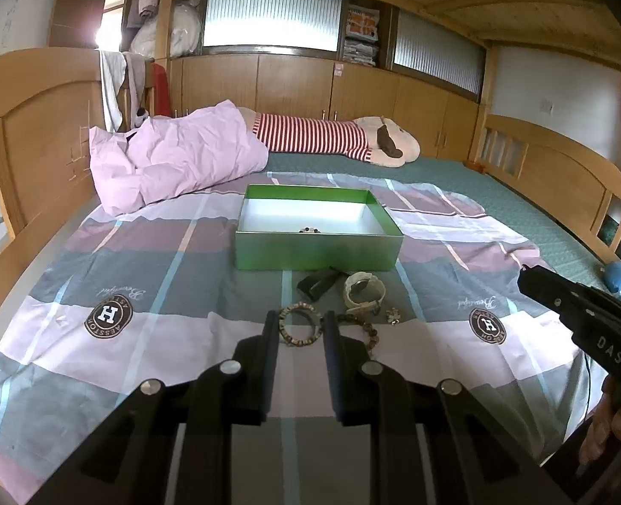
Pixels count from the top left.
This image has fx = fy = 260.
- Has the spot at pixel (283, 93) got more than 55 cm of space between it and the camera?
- Yes.
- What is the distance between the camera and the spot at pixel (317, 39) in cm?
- 104.8 cm.
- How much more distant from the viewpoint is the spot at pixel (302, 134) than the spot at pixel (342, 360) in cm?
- 97.0 cm.
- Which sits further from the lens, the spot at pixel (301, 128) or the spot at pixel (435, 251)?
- The spot at pixel (301, 128).
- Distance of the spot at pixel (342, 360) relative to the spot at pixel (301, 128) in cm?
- 113.2 cm.
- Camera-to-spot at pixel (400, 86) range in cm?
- 119.3 cm.
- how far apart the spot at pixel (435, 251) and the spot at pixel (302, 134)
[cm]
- 79.3 cm.
